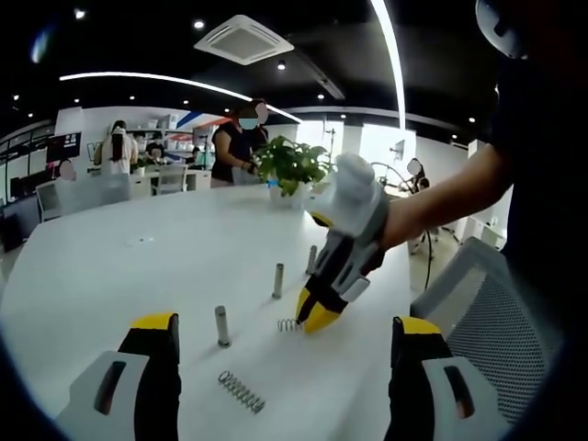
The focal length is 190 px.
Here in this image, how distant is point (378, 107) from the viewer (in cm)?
374.4

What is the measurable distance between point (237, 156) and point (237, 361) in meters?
1.485

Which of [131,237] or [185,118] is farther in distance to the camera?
[185,118]

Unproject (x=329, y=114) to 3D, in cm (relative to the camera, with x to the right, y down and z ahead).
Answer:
(116.8, -335.1, 490.9)

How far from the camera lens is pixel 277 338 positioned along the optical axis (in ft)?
0.700

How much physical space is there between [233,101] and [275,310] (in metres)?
5.994

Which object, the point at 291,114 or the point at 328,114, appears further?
the point at 291,114

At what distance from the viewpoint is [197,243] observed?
435 mm

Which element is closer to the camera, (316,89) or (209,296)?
(209,296)

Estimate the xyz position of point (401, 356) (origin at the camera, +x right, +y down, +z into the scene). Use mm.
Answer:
(51, 58, 64)

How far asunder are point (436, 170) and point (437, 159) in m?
0.297

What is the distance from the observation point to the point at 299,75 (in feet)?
10.625

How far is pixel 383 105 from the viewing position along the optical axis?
365.6cm

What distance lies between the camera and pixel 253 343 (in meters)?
0.201

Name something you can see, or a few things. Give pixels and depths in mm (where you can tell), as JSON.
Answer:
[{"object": "dark ceiling", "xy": [138, 36]}, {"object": "square vent", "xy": [243, 38]}, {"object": "potted plant", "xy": [292, 163], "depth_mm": 809}, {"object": "grey mesh chair", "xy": [477, 302]}]

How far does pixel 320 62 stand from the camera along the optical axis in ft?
8.618

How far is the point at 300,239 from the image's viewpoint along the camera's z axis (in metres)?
0.541

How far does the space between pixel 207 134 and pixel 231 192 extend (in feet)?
10.777
